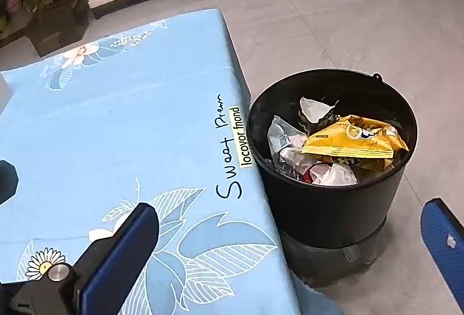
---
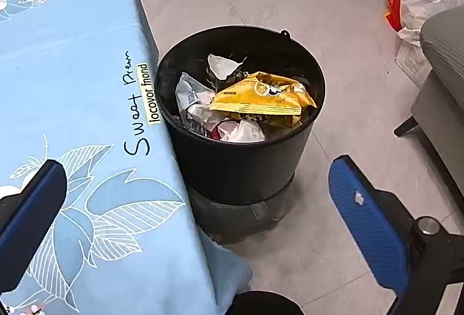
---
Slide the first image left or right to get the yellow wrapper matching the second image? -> Left
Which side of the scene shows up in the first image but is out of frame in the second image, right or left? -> Left
